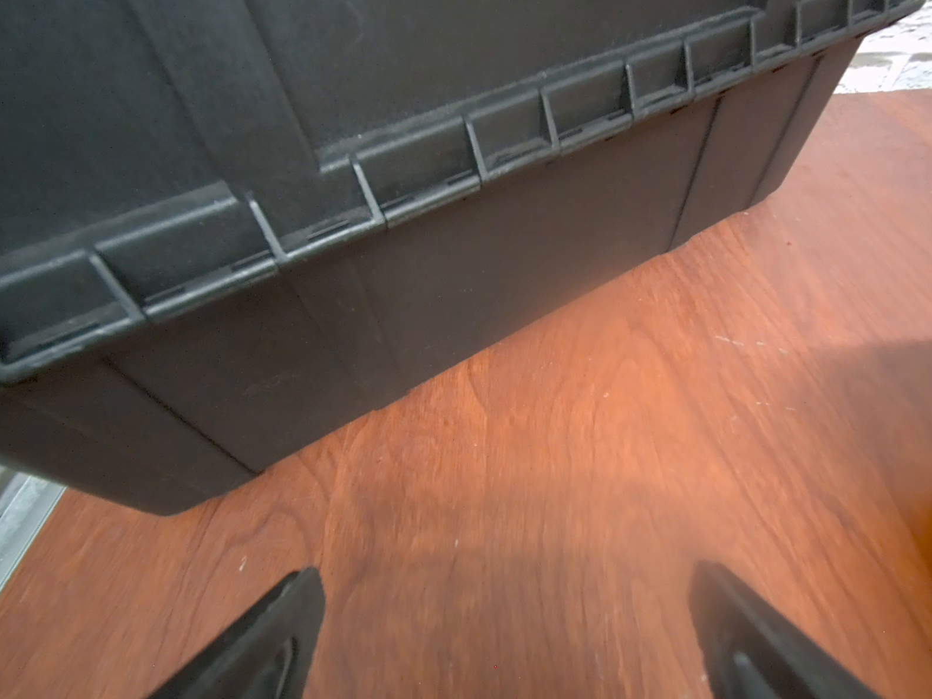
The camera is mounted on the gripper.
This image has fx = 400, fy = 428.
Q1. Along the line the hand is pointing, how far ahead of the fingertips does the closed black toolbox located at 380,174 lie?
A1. Around 51 millimeters

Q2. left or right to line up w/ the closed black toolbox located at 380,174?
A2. Left

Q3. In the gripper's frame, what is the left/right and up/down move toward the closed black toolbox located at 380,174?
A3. 34 millimeters left and 80 millimeters up

